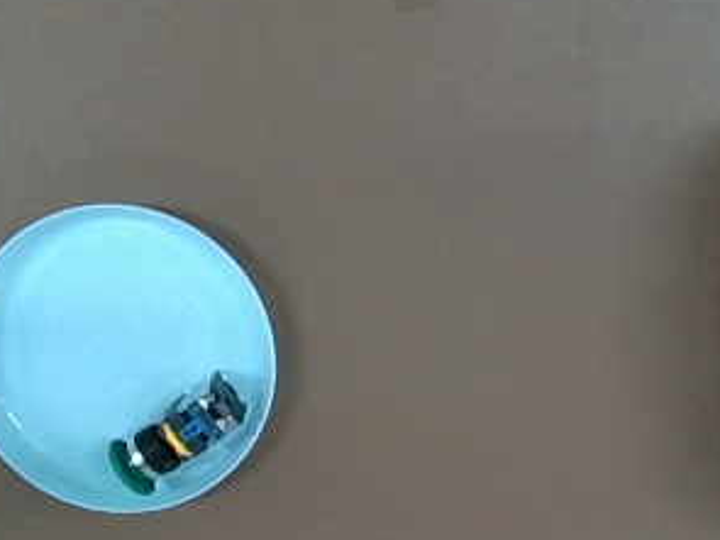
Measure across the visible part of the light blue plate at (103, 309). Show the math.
True span ~ 18.3 cm
Edge pixels: (117, 206), (117, 511)
Span in the image = 511 - 206 = 305 px
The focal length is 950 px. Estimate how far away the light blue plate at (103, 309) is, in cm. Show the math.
Distance from the camera = focal length * true span / span in the image = 950 * 18.3 / 305 = 57.0 cm
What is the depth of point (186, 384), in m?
0.57
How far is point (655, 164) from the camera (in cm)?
54.7
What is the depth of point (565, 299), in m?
0.56
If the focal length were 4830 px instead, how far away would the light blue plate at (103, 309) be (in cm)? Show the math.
Distance from the camera = focal length * true span / span in the image = 4830 * 18.3 / 305 = 289.8 cm
